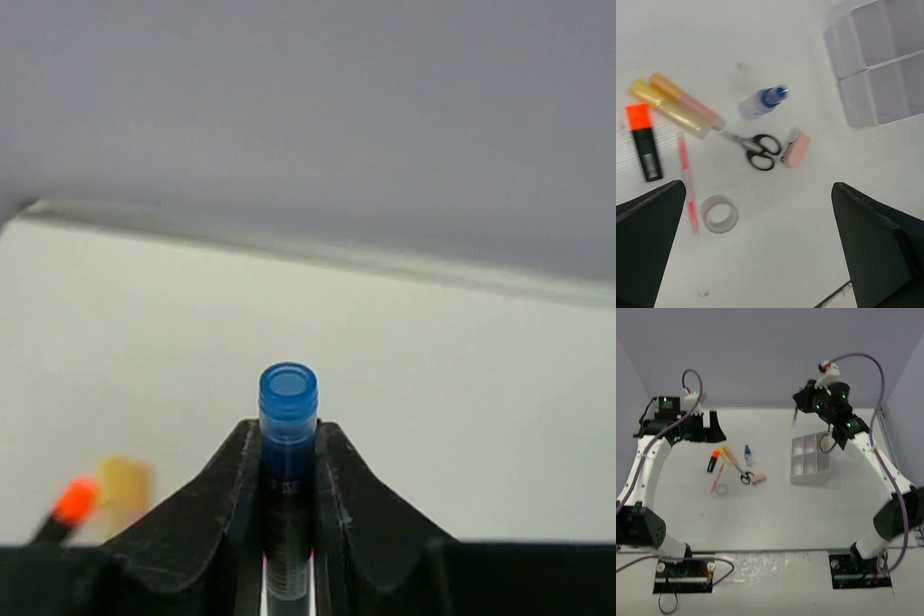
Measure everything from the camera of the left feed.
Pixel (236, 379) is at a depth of 23.5in.
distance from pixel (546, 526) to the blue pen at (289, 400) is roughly 15.9in
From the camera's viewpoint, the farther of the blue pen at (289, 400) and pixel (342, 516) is the blue pen at (289, 400).
